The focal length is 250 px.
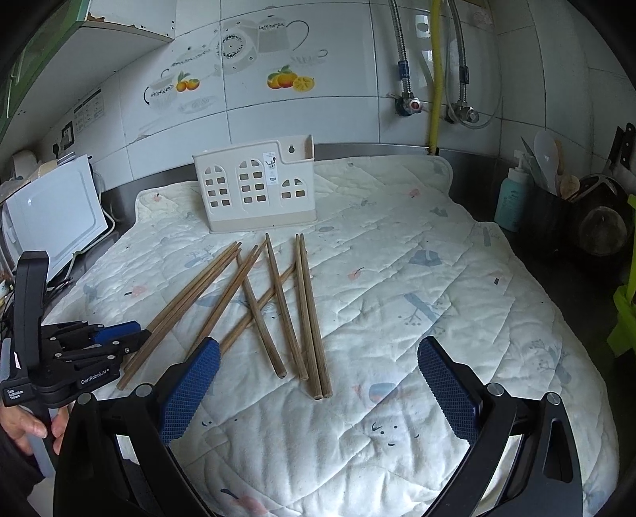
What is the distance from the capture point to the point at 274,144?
31.8 centimetres

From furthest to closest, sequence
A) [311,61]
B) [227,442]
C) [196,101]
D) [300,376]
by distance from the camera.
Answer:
[196,101] > [311,61] > [300,376] > [227,442]

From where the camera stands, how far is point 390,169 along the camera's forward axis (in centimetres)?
46.7

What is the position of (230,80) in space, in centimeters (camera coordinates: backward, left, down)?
(-38.9, 18.8, -41.5)

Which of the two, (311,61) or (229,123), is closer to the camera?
(311,61)

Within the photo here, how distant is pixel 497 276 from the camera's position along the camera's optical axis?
9.60 inches

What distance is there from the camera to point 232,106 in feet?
1.398

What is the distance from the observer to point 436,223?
0.370 m

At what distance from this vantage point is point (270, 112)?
439 mm

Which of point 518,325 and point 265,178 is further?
point 265,178

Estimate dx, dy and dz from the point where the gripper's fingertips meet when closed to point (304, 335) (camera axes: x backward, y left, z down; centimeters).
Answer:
(-7.3, 1.2, 1.8)

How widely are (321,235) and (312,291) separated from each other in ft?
0.425

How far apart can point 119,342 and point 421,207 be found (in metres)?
0.503

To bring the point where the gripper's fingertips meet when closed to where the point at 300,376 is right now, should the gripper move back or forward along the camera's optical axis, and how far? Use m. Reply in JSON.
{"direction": "forward", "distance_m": 0.037}

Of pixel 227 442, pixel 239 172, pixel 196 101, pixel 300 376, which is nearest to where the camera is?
pixel 227 442

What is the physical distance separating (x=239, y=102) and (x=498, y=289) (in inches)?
22.74

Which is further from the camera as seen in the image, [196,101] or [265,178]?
[196,101]

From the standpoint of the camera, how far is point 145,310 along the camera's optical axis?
241 mm

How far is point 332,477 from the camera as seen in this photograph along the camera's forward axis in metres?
0.108

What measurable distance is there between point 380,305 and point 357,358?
6.5cm

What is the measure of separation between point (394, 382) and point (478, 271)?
0.616 feet

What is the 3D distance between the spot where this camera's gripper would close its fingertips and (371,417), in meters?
0.072

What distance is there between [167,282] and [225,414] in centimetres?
21.3

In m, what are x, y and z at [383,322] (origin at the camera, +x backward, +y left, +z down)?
(-0.210, -0.059, 0.046)

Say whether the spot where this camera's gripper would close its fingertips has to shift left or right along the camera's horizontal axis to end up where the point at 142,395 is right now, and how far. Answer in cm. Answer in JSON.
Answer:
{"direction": "left", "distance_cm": 5.9}

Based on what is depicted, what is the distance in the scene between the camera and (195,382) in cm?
7.9

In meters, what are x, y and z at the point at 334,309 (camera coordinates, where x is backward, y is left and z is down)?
(-0.230, -0.016, 0.036)
